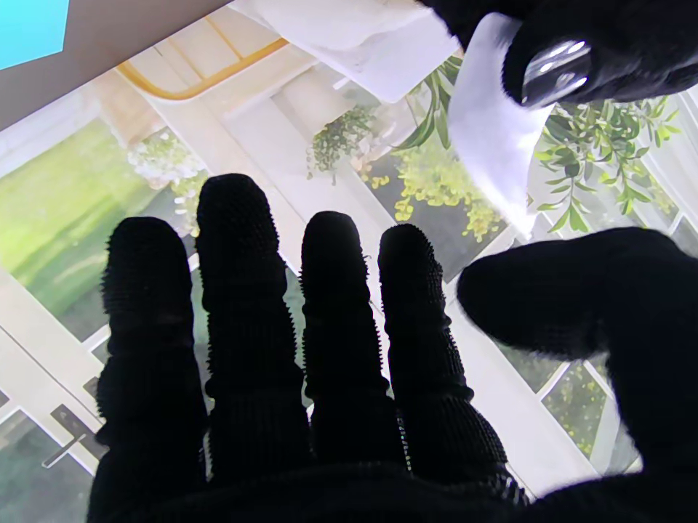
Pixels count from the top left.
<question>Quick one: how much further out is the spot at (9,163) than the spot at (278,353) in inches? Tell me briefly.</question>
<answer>The spot at (9,163) is 10.7 inches farther back.</answer>
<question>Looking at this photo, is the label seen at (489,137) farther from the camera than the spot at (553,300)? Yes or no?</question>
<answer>Yes.</answer>
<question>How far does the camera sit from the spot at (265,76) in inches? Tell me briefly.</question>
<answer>Its depth is about 17.7 inches.</answer>
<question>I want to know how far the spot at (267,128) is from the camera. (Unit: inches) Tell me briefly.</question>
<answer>It's about 17.5 inches away.</answer>
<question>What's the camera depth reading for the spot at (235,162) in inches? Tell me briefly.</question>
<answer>Maybe 17.0 inches.</answer>
